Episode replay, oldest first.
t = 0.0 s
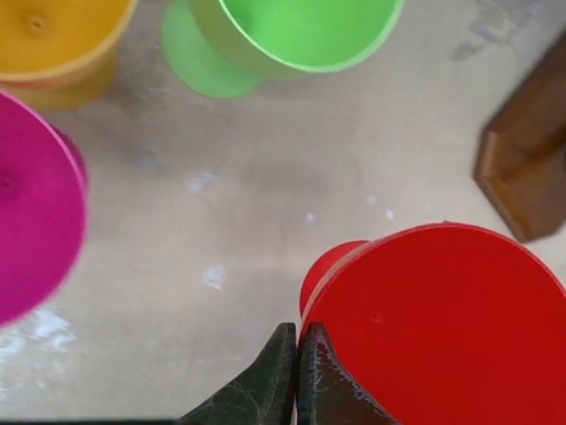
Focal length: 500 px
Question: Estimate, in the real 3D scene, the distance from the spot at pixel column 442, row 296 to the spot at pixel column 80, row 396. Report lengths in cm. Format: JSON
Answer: {"result_cm": 27.4}

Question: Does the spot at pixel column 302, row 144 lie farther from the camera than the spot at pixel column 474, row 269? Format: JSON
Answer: {"result": true}

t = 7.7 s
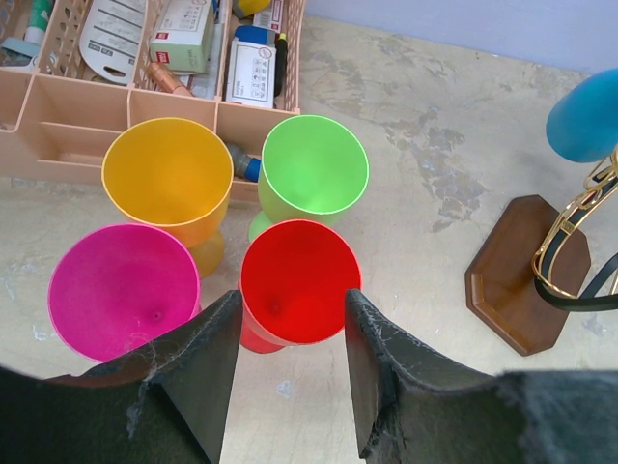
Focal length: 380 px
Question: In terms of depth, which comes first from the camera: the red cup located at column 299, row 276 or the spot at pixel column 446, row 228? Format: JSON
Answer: {"result": "red cup located at column 299, row 276"}

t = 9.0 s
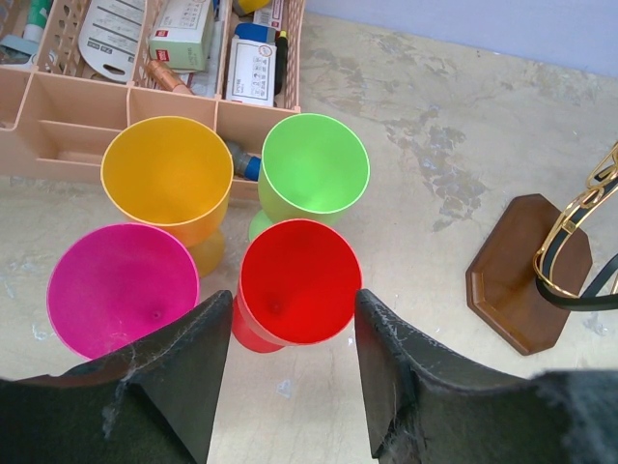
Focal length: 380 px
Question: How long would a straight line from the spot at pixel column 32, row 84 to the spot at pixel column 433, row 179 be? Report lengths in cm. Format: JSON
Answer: {"result_cm": 45.2}

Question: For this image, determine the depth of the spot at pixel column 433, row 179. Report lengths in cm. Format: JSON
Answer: {"result_cm": 50.8}

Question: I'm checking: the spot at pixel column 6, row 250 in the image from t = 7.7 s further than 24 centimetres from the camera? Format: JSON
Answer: {"result": true}

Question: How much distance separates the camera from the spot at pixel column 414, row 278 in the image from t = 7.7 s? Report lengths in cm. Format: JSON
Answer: {"result_cm": 45.2}

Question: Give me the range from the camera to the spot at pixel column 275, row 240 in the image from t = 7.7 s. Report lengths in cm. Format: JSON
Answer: {"result_cm": 27.4}

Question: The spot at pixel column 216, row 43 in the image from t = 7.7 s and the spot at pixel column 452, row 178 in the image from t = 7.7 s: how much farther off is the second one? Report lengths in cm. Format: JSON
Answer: {"result_cm": 7.3}

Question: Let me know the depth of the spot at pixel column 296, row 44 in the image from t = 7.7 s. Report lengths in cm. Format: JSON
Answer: {"result_cm": 42.3}

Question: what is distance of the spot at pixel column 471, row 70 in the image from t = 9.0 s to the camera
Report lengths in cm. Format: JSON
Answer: {"result_cm": 60.1}

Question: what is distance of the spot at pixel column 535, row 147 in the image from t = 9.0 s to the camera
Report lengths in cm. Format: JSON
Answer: {"result_cm": 57.8}

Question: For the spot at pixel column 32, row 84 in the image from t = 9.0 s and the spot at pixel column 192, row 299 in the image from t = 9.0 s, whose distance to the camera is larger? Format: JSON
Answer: {"result": "spot at pixel column 32, row 84 in the image from t = 9.0 s"}

